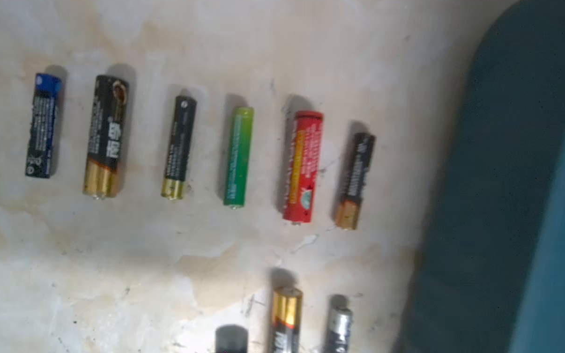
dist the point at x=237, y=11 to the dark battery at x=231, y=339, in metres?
It's about 0.132 metres.
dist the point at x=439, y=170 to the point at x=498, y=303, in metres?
It's about 0.072 metres.
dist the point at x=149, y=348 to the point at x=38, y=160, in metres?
It's about 0.096 metres.
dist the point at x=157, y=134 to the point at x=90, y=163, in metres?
It's about 0.031 metres.
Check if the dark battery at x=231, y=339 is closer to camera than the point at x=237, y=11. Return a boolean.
true
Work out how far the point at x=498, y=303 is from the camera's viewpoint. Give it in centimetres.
Around 11.5 centimetres.
